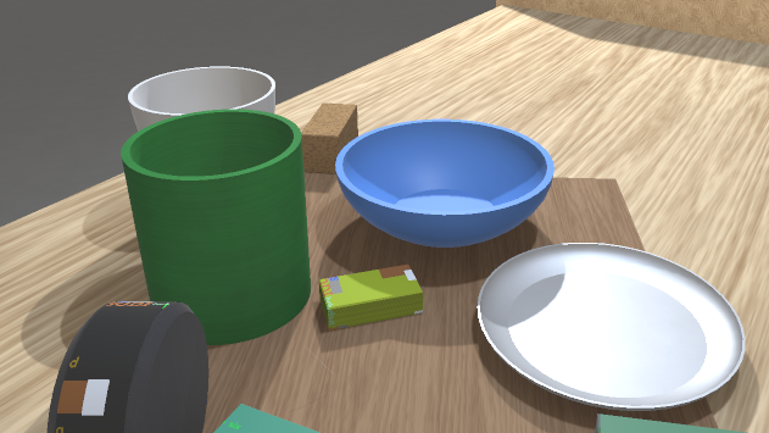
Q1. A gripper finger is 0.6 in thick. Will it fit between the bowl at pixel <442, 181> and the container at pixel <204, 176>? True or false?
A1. True

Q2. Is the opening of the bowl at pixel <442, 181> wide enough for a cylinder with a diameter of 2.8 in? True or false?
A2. True

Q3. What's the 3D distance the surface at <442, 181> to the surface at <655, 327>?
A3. 8.1 in

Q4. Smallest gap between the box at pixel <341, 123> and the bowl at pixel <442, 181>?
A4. 1.6 in

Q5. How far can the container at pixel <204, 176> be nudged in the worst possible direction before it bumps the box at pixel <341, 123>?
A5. 4.7 in

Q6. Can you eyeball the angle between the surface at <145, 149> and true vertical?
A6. 0°

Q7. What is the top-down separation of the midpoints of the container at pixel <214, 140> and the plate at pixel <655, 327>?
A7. 8.8 in

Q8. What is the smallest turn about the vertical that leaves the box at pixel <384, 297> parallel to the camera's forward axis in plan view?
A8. 77°

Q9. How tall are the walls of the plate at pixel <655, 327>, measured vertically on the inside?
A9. 0.4 in

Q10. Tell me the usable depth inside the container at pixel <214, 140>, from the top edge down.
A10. 3.8 in

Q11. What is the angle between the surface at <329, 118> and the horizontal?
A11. 0°

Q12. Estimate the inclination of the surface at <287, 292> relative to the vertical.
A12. 1°

